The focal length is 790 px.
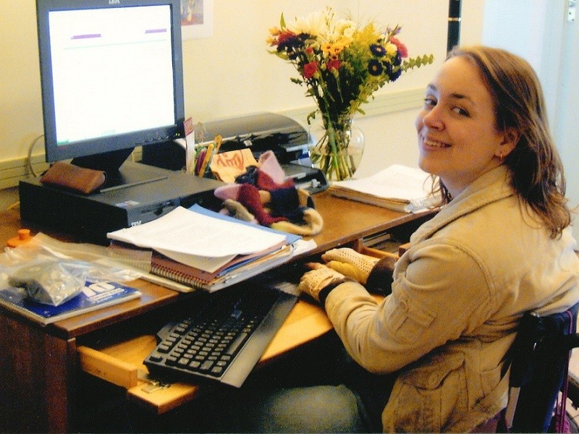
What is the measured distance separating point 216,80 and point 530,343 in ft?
4.88

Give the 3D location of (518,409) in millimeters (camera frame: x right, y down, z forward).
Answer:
(407, 341, 1405)

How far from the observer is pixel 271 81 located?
107 inches

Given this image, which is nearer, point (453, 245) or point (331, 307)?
point (453, 245)

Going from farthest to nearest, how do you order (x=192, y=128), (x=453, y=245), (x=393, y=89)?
(x=393, y=89) → (x=192, y=128) → (x=453, y=245)

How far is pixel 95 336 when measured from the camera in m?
1.51

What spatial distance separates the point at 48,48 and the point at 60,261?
46cm

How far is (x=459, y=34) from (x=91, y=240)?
6.00 feet

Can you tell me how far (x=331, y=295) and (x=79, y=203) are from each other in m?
0.62

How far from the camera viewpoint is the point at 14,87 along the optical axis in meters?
2.00

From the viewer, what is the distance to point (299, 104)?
284cm

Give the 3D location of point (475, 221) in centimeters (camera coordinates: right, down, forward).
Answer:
(32, 1, 135)

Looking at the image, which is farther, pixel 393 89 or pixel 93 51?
pixel 393 89

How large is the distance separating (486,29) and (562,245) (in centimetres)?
297

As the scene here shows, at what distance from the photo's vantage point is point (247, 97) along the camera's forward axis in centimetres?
263

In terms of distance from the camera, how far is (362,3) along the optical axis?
2.99 meters

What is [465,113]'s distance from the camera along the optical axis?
56.0 inches

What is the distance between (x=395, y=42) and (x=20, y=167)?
111 centimetres

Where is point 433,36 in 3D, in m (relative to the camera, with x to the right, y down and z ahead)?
(0.62, -0.77, 3.39)

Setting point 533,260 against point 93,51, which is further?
point 93,51

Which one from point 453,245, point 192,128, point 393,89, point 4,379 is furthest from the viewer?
point 393,89

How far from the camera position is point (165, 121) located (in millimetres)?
1997

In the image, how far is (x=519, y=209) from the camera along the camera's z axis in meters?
1.39
